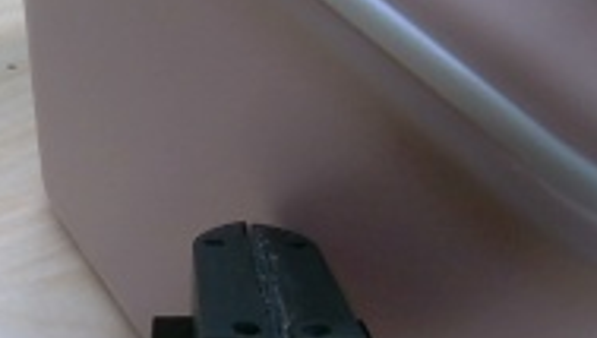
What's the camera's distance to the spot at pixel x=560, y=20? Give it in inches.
2.6 inches.

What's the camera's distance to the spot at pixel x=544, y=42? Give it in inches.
2.7 inches.

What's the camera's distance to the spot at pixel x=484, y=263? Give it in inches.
3.1 inches.

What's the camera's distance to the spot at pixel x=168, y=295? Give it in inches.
6.4 inches.

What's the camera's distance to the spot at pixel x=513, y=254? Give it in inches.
2.9 inches.

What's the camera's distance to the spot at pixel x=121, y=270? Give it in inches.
7.0 inches.

